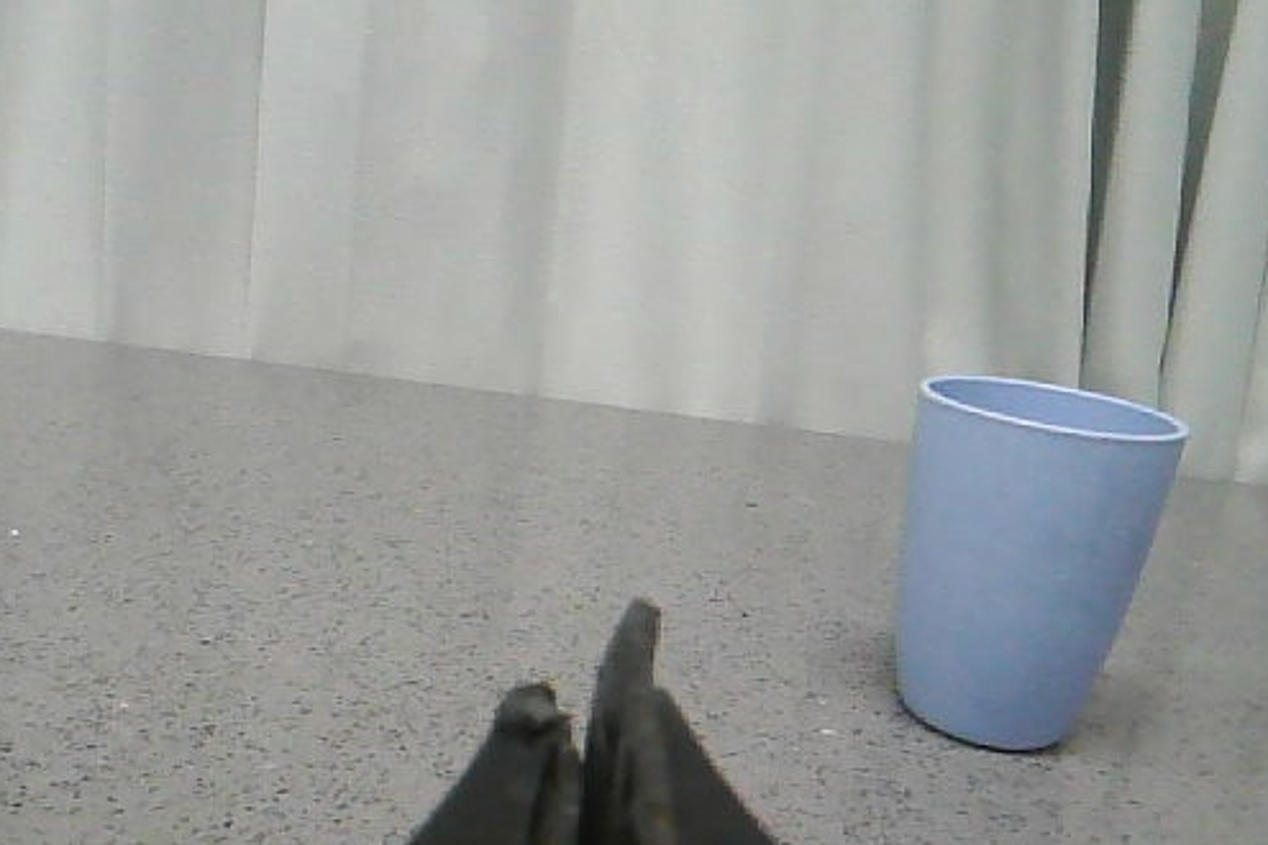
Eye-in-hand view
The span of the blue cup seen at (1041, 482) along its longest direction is 0.12 m.
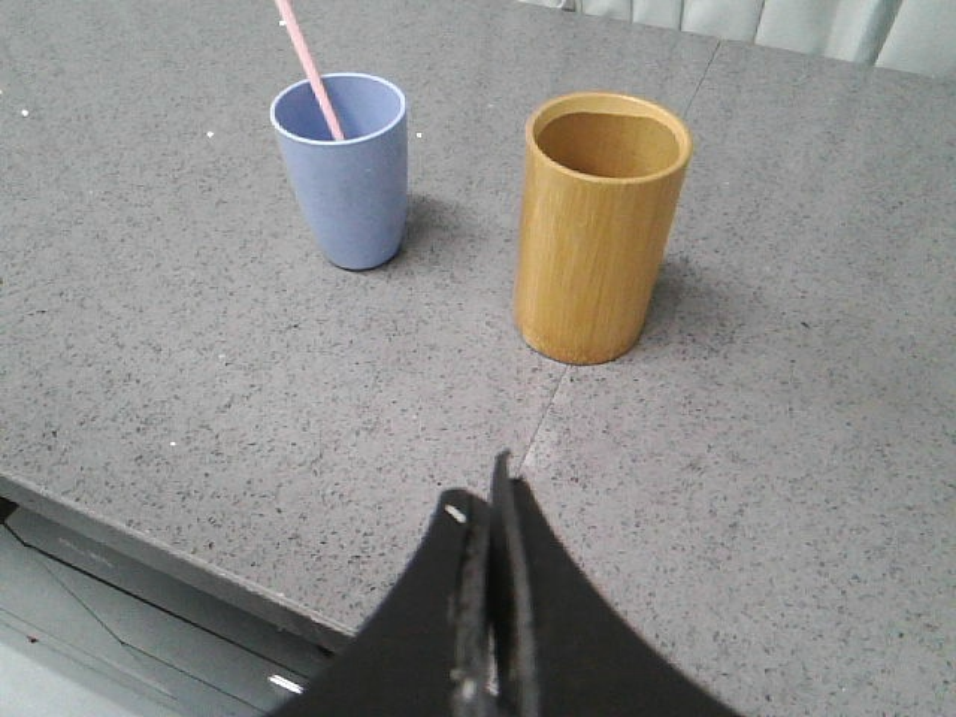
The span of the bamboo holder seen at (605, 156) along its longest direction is 0.15 m.
